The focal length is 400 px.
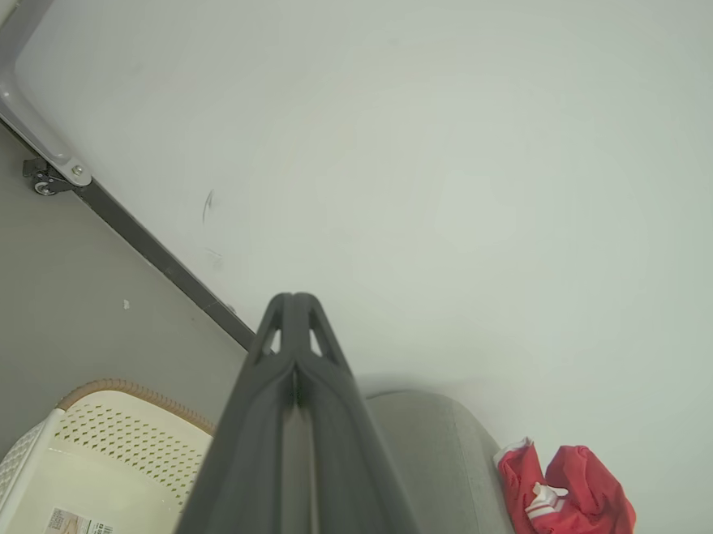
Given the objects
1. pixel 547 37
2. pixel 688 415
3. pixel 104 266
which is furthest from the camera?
pixel 688 415

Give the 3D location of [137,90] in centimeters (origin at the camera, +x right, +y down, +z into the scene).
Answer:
(-30.7, -25.0, 51.1)

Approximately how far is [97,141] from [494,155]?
1.937ft

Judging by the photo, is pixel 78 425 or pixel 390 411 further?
pixel 390 411

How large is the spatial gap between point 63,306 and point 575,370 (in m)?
0.914

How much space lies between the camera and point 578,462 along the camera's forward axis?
0.684 metres

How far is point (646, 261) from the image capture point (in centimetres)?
68.4

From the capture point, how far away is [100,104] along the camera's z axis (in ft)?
1.705

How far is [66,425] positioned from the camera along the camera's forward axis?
40.1 centimetres

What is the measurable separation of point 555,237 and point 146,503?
0.701 meters

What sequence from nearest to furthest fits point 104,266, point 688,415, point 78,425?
point 78,425
point 104,266
point 688,415

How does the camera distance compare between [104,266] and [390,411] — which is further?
[390,411]

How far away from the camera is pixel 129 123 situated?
53.9 centimetres

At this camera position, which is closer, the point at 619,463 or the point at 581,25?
the point at 581,25

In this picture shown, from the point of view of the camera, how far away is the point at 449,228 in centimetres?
65.2

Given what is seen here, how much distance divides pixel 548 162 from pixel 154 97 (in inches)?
22.19

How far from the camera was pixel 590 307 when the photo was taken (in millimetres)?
744

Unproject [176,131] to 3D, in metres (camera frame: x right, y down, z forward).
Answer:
(-0.265, -0.201, 0.550)

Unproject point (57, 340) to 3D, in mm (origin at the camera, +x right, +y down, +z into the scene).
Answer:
(-403, 102, 487)

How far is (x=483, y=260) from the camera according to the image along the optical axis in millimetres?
688

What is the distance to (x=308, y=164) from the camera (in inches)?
23.06

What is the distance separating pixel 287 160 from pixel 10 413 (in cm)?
47.8

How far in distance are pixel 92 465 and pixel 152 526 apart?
0.113 m
